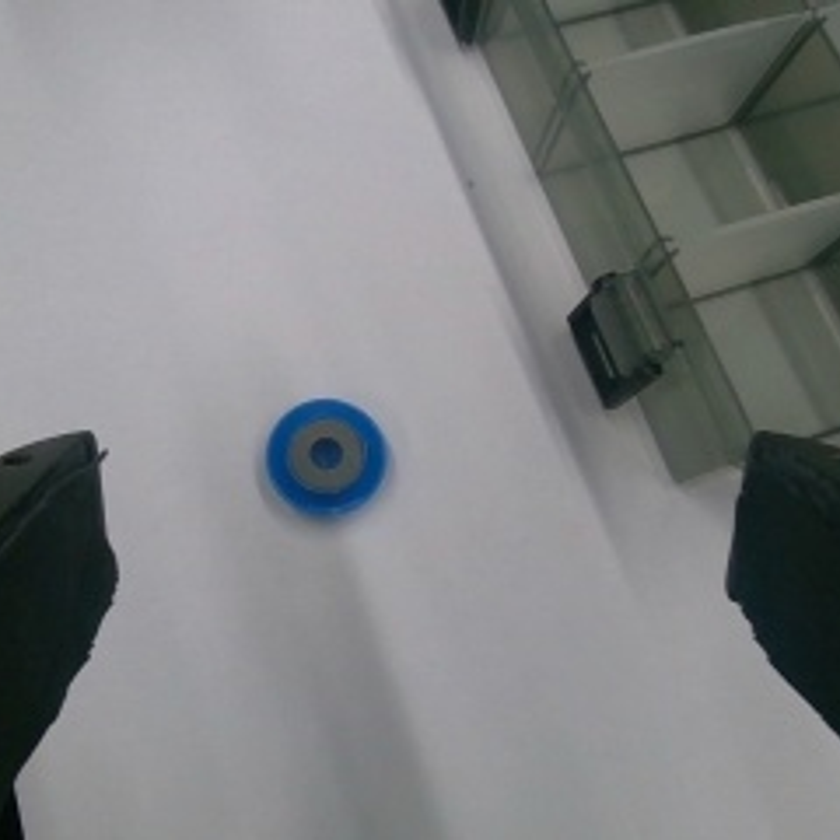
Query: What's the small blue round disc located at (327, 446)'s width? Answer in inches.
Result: 1.1 inches.
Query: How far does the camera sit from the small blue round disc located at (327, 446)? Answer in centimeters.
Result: 18.6 centimeters.
